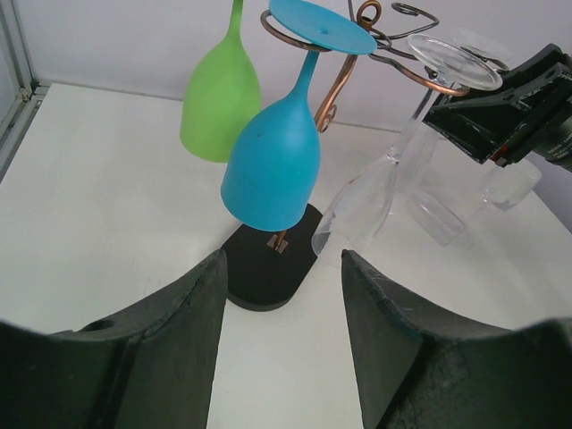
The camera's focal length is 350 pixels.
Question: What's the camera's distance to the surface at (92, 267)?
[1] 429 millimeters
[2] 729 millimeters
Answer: 1

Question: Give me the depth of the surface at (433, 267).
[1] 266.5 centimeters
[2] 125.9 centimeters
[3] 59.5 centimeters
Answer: 3

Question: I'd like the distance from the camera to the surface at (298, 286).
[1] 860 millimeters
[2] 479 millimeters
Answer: 2

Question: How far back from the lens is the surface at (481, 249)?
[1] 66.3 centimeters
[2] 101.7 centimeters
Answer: 1

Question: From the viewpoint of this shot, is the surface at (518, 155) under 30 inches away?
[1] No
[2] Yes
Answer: 2

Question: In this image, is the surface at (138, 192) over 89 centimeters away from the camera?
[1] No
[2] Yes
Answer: 1

